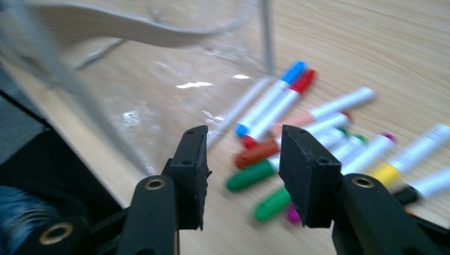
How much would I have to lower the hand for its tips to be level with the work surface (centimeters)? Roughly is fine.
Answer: 12 centimetres
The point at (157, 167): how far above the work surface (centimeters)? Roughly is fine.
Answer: 0 centimetres
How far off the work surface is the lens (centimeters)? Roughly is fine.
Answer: 21 centimetres
